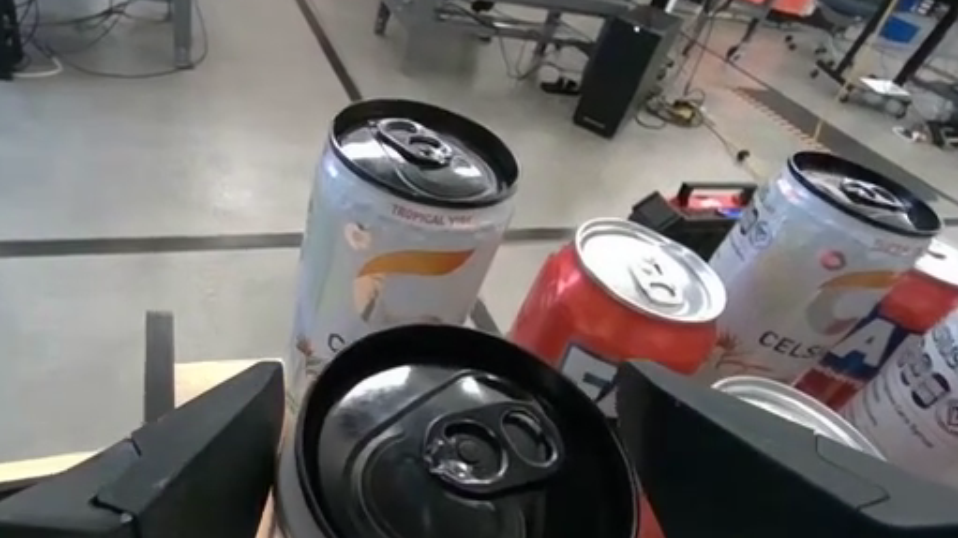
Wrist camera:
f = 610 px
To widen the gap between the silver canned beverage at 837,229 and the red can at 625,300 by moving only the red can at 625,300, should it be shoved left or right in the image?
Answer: left
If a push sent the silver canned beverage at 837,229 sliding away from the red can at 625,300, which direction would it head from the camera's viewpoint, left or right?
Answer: right
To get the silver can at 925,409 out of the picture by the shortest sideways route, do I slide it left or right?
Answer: right
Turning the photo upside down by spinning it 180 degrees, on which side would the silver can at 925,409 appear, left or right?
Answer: left
